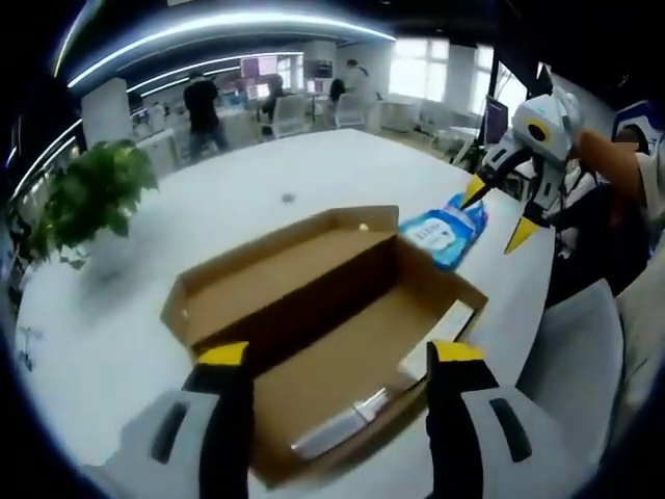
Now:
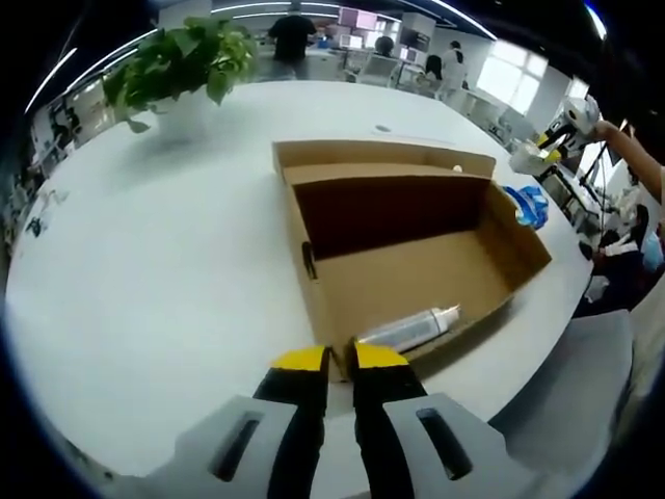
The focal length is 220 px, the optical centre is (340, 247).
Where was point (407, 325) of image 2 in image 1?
[332, 427]
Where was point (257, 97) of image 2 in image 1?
[171, 195]
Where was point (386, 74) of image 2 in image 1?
[297, 114]
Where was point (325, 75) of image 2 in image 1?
[241, 134]
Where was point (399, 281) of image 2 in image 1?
[323, 380]
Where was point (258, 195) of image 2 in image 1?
hidden
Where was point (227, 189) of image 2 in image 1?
[161, 325]
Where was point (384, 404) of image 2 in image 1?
on the gripper
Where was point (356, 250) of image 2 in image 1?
[277, 362]
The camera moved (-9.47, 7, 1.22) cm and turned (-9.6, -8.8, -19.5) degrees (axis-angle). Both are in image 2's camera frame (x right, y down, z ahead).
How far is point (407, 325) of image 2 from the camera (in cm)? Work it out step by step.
In image 1: (332, 427)
Lens distortion: too large to triangulate
Estimated depth: about 18.1 cm
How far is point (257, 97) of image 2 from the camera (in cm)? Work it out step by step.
In image 1: (171, 195)
Lens distortion: too large to triangulate
Estimated depth: about 57.4 cm
